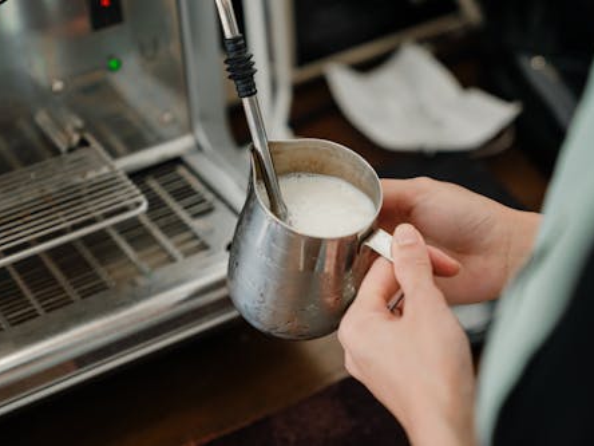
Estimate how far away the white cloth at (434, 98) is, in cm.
121.5
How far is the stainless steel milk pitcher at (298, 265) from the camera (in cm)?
56.5
